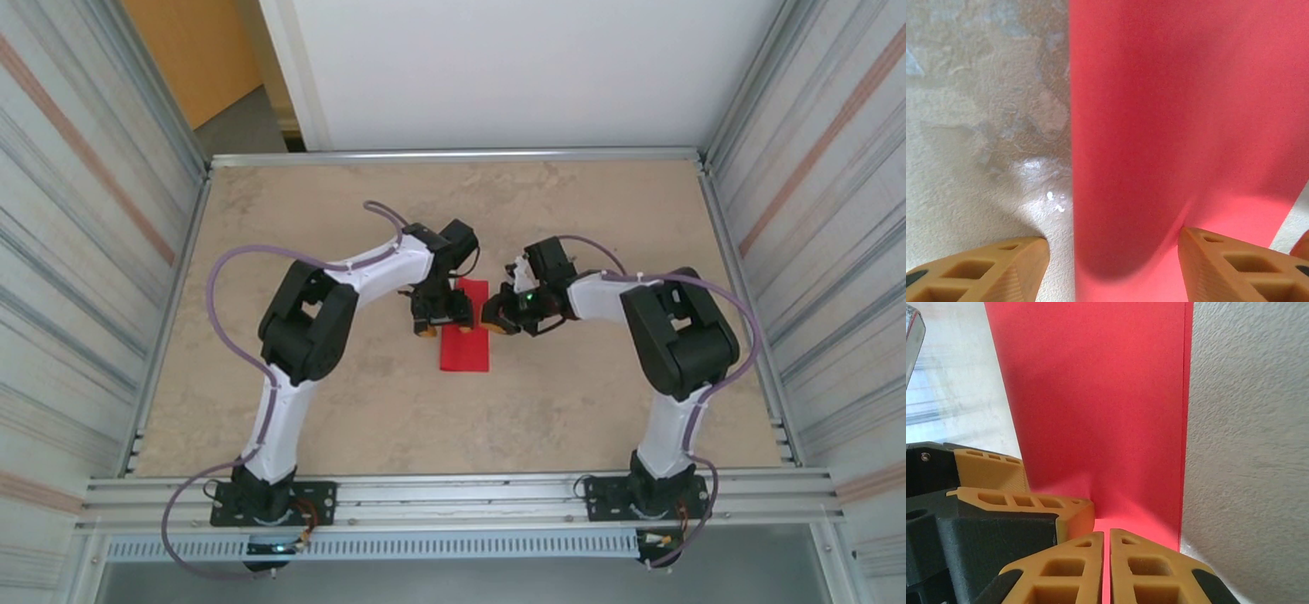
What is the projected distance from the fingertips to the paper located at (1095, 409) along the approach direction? The paper located at (1095, 409) is 3 cm ahead.
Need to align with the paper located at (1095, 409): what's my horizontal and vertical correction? Jog 1 cm left and 4 cm up.
